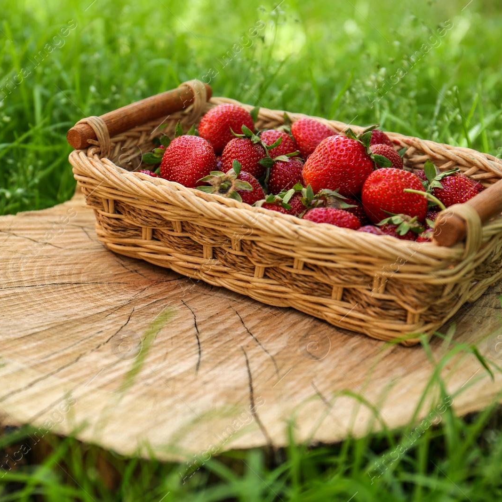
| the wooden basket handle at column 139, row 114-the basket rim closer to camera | basket rim |
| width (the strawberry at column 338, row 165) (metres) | 0.041 |
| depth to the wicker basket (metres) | 0.512 |
